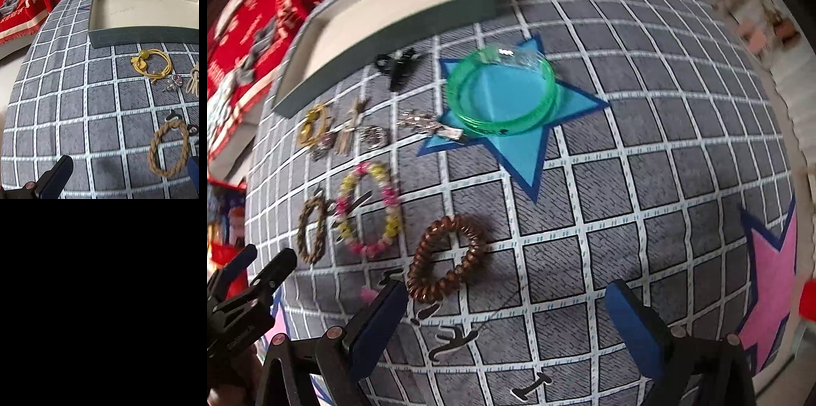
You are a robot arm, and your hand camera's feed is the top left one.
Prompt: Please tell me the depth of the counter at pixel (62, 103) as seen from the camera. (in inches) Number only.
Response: 7.0

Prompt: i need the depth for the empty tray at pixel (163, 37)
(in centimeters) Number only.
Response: 17.8

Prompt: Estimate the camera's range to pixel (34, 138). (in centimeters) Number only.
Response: 16.7

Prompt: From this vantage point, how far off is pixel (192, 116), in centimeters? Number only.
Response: 13.3

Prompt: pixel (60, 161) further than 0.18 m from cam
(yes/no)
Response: No

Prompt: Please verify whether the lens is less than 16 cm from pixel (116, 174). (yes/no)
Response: Yes

